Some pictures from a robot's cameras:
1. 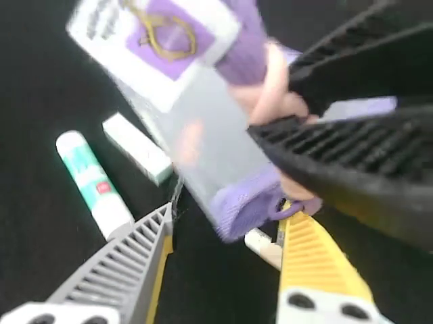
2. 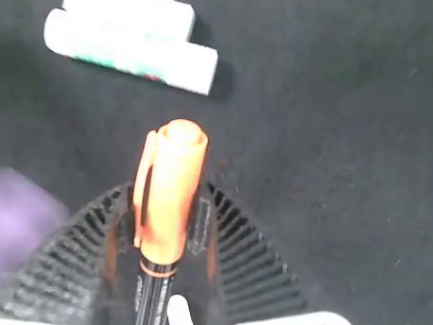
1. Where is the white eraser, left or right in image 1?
left
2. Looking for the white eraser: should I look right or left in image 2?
left
